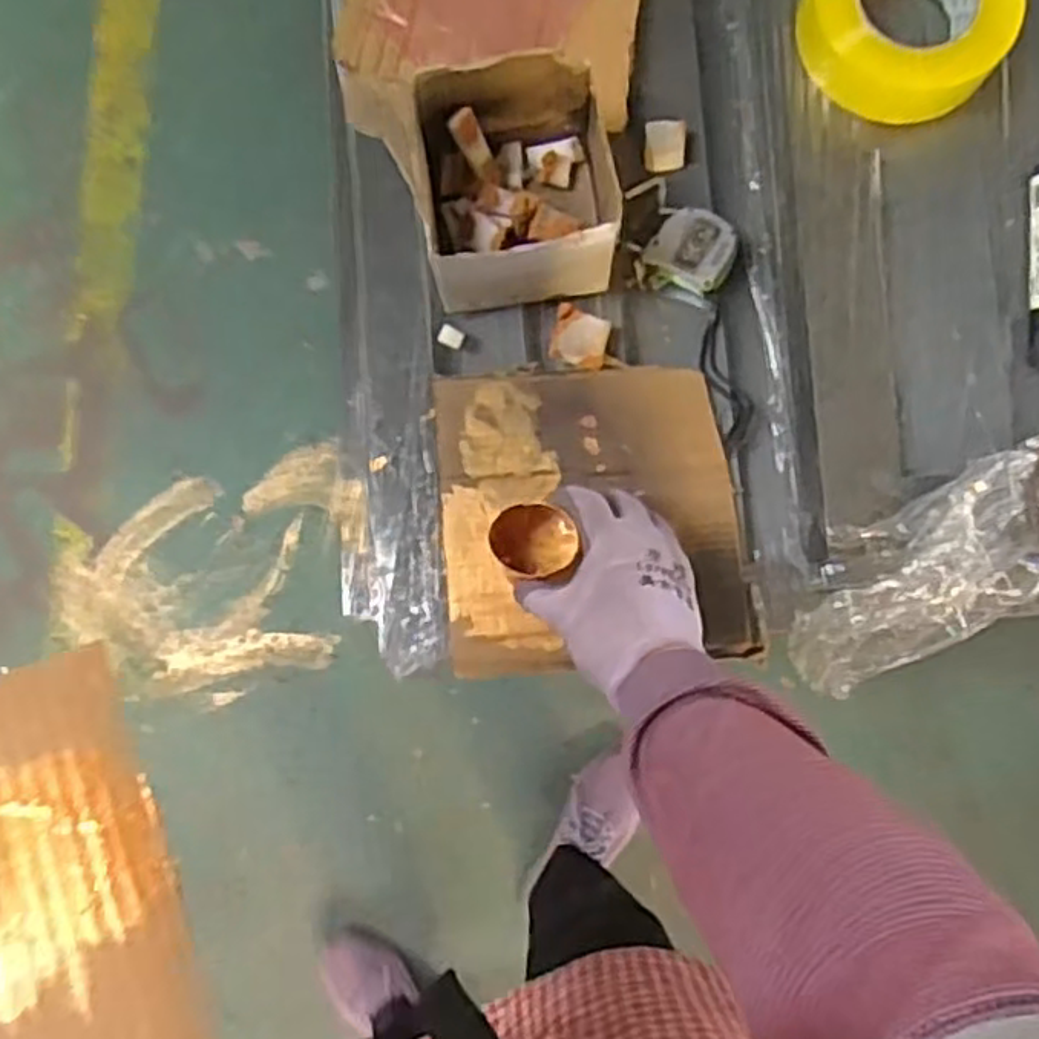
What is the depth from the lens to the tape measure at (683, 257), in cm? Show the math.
Opposite edges: (660, 226), (729, 273)
Real span across the line of sight ≈ 6.4 cm
Apparent span = √((729 − 660)² + (273 − 226)²) = 83 px
Focal length ≈ 950 px
Distance = focal length × real span ÷ apparent span = 950 × 6.4 ÷ 83 = 73.3 cm
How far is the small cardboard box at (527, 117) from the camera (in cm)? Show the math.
Opposite edges: (517, 55), (517, 306)
Real span across the line of sight ≈ 17.9 cm
Apparent span = 306 − 55 = 251 px
Distance = focal length × real span ÷ apparent span = 950 × 17.9 ÷ 251 = 67.7 cm
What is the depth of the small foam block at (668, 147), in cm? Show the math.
Opposite edges: (665, 119), (665, 174)
Real span across the line of sight ≈ 4.3 cm
Apparent span = 174 − 119 = 55 px
Distance = focal length × real span ÷ apparent span = 950 × 4.3 ÷ 55 = 74.3 cm
